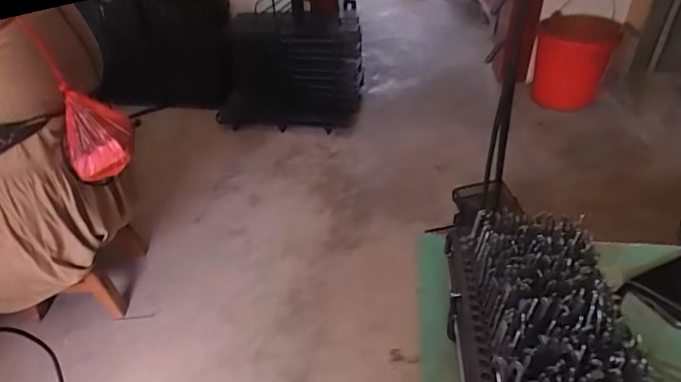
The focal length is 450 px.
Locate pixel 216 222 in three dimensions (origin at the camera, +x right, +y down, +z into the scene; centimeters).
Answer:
(-46.5, 11.7, 170.1)

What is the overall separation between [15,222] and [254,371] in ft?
2.227

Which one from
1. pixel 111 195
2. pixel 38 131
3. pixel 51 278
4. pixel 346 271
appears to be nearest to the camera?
pixel 38 131

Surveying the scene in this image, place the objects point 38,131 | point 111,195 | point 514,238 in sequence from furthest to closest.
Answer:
point 111,195 → point 38,131 → point 514,238

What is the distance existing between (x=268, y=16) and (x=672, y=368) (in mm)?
2258

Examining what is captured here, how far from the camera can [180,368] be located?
1.192m

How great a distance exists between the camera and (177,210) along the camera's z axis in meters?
1.771

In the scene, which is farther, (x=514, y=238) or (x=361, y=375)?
(x=361, y=375)

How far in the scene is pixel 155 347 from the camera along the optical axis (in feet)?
4.113

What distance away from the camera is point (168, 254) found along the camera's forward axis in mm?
1532

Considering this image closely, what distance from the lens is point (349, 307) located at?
1.317 m

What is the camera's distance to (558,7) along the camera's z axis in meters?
2.283

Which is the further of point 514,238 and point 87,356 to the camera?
point 87,356

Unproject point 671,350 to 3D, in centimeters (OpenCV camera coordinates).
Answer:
(35.5, 17.1, 48.7)

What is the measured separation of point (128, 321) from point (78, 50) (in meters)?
0.765

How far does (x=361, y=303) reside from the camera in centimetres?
133.7

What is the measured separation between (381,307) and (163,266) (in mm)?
722

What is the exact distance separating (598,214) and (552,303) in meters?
1.513

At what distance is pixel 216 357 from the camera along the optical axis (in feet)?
3.886

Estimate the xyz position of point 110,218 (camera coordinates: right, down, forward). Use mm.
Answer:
(-658, 79, 1295)

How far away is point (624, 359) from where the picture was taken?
0.334 meters

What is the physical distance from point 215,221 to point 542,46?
1.822m

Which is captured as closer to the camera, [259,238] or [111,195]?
[111,195]
